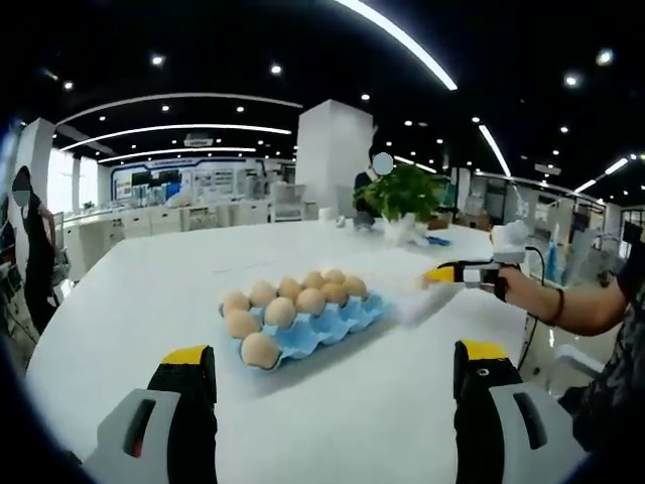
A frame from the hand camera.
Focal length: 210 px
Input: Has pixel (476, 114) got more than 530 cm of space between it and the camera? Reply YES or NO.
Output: NO
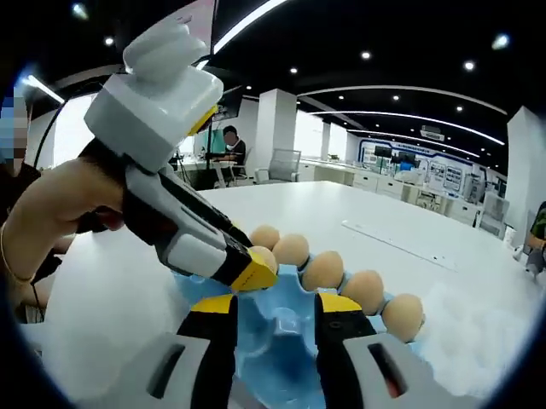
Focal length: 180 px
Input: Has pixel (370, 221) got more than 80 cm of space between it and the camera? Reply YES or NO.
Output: NO
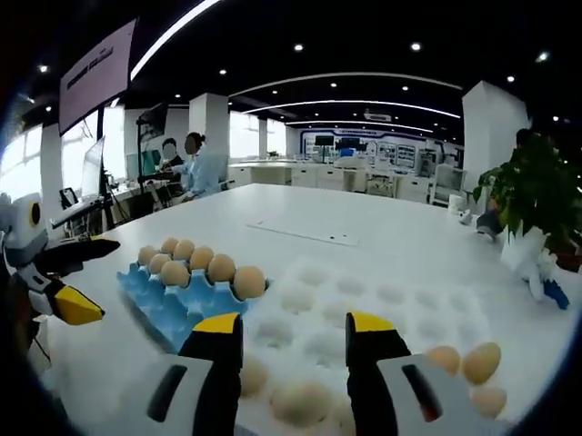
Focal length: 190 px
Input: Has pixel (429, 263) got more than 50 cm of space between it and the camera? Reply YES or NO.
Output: NO
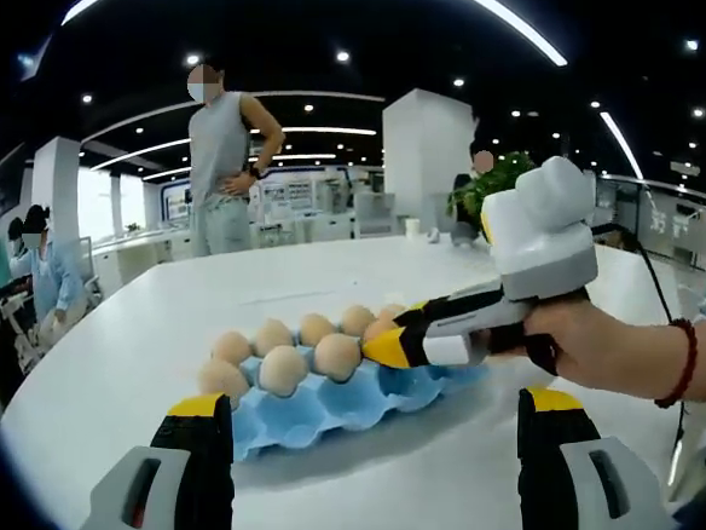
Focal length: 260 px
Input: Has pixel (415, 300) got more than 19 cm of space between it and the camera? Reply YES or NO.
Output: YES
